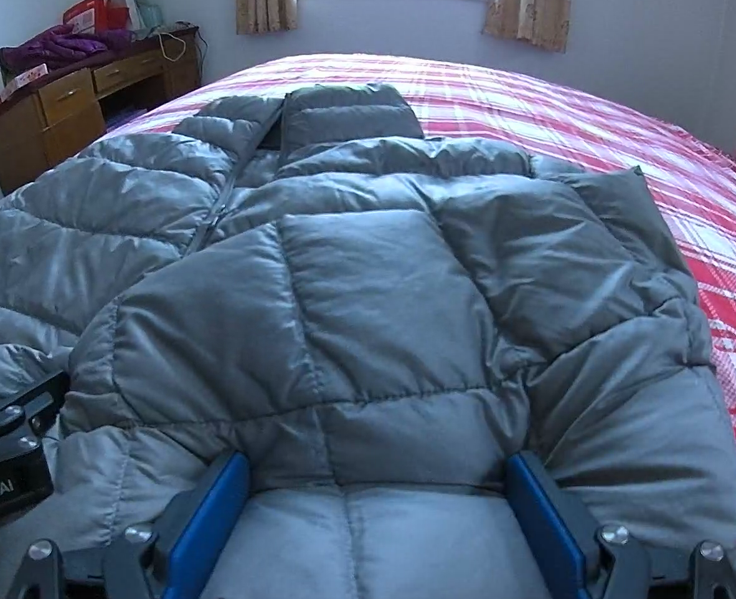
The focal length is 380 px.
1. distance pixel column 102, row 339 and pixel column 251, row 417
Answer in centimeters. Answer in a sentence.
The estimated distance from pixel column 251, row 417 to pixel column 102, row 339 is 6.3 cm.
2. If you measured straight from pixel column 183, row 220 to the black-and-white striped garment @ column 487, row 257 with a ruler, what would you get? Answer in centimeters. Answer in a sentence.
This image doesn't seem to have a black-and-white striped garment in it.
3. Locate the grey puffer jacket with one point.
column 385, row 303
